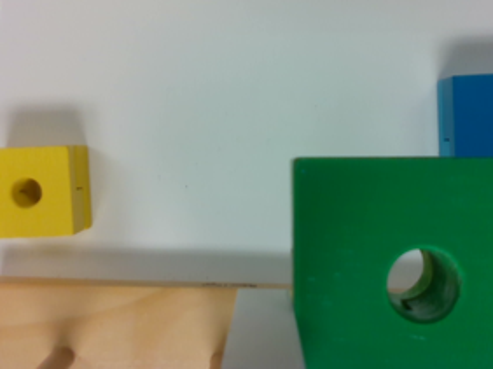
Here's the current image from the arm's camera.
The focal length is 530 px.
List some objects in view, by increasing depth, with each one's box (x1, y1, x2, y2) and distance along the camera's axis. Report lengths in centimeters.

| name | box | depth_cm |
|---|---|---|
| yellow block | [0, 145, 91, 238] | 28.8 |
| wooden board | [0, 283, 236, 369] | 30.3 |

